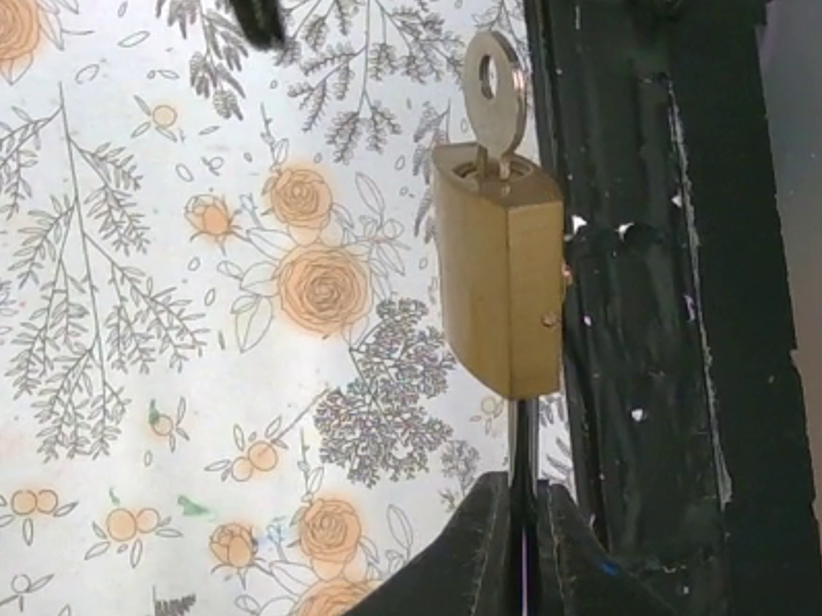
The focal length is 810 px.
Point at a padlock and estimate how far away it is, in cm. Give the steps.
Location: (496, 203)
Edge pixels: (489, 33), (509, 397)
Apparent size = sqrt((509 - 489)^2 + (397 - 33)^2) = 365 px
Physical size ≈ 4.4 cm
Distance from the camera = focal length * physical size / apparent size = 810 * 4.4 / 365 = 9.8 cm
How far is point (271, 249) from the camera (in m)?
0.352
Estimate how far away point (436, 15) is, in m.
0.383
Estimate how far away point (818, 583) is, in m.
0.422
